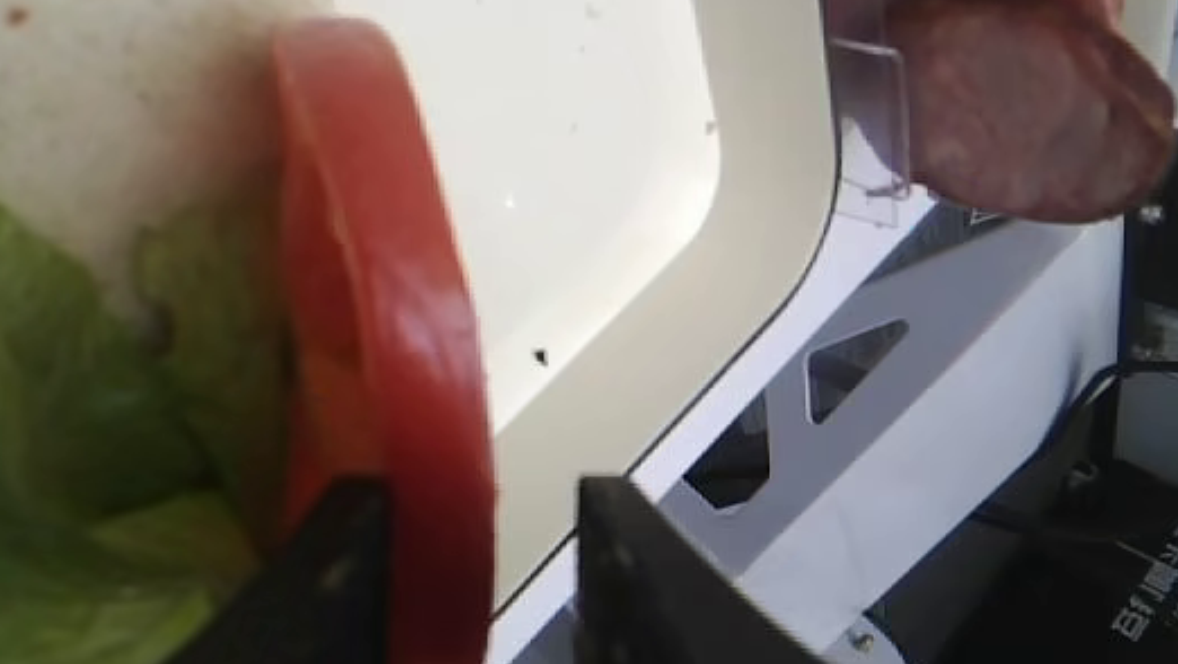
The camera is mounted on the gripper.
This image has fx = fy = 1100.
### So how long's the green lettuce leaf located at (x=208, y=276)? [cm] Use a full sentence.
Based on the photo, the length of the green lettuce leaf located at (x=208, y=276) is estimated at 3.6cm.

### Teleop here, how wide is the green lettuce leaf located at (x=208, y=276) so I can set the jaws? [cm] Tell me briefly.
The green lettuce leaf located at (x=208, y=276) measures 1.5cm across.

